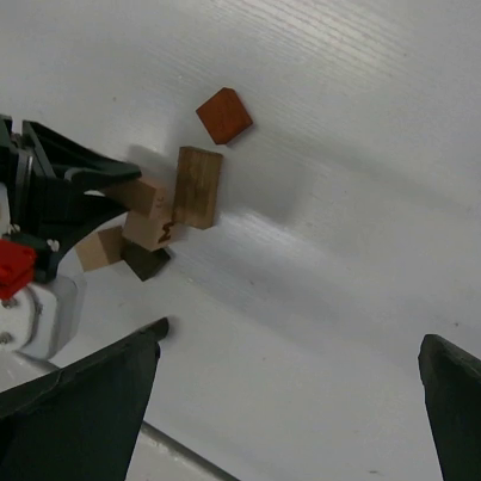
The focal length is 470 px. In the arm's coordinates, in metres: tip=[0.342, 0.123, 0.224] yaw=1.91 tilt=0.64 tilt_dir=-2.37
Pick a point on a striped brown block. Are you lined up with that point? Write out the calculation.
Striped brown block: at (198, 186)
Going straight down, the gripper lands at: (385, 226)
Error right in the image ≈ -0.143 m
Error up in the image ≈ 0.026 m
Image right, in the arm's axes = (cos(yaw), sin(yaw)) = (cos(1.91), sin(1.91)) = (-0.333, 0.943)
Image up, in the arm's axes = (-sin(yaw), cos(yaw)) = (-0.943, -0.333)
Move = error right * image right + error up * image up = -0.143 * (-0.333, 0.943) + 0.026 * (-0.943, -0.333) = (0.023, -0.144) m
Target = tip + move = (0.342, 0.123) + (0.023, -0.144) = (0.365, -0.021) m
Length of the move = sqrt(0.023^2 + (-0.144)^2) = 0.146 m
Lined up (within 0.02 m)? 0.146 >= 0.02, so no
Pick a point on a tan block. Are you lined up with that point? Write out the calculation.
Tan block: at (147, 197)
Going straight down, the gripper lands at: (385, 226)
Error right in the image ≈ -0.170 m
Error up in the image ≈ 0.019 m
Image right, in the arm's axes = (cos(yaw), sin(yaw)) = (cos(1.91), sin(1.91)) = (-0.333, 0.943)
Image up, in the arm's axes = (-sin(yaw), cos(yaw)) = (-0.943, -0.333)
Move = error right * image right + error up * image up = -0.170 * (-0.333, 0.943) + 0.019 * (-0.943, -0.333) = (0.039, -0.167) m
Target = tip + move = (0.342, 0.123) + (0.039, -0.167) = (0.381, -0.044) m
Length of the move = sqrt(0.039^2 + (-0.167)^2) = 0.171 m
Lined up (within 0.02 m)? 0.171 >= 0.02, so no
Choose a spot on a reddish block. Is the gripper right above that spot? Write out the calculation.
Reddish block: at (224, 116)
Going straight down, the gripper lands at: (385, 226)
Error right in the image ≈ -0.117 m
Error up in the image ≈ 0.076 m
Image right, in the arm's axes = (cos(yaw), sin(yaw)) = (cos(1.91), sin(1.91)) = (-0.333, 0.943)
Image up, in the arm's axes = (-sin(yaw), cos(yaw)) = (-0.943, -0.333)
Move = error right * image right + error up * image up = -0.117 * (-0.333, 0.943) + 0.076 * (-0.943, -0.333) = (-0.033, -0.136) m
Target = tip + move = (0.342, 0.123) + (-0.033, -0.136) = (0.309, -0.013) m
Length of the move = sqrt((-0.033)^2 + (-0.136)^2) = 0.140 m
Lined up (within 0.02 m)? 0.140 >= 0.02, so no
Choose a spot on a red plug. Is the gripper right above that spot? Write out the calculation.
Red plug: at (0, 265)
Going straight down, the gripper lands at: (385, 226)
Error right in the image ≈ -0.125 m
Error up in the image ≈ 0.013 m (measured parallel to the ground, though from here the point appears below the landing spot)
Image right, in the arm's axes = (cos(yaw), sin(yaw)) = (cos(1.91), sin(1.91)) = (-0.333, 0.943)
Image up, in the arm's axes = (-sin(yaw), cos(yaw)) = (-0.943, -0.333)
Move = error right * image right + error up * image up = -0.125 * (-0.333, 0.943) + 0.013 * (-0.943, -0.333) = (0.029, -0.122) m
Target = tip + move = (0.342, 0.123) + (0.029, -0.122) = (0.371, 0.001) m
Length of the move = sqrt(0.029^2 + (-0.122)^2) = 0.125 m
Lined up (within 0.02 m)? 0.125 >= 0.02, so no
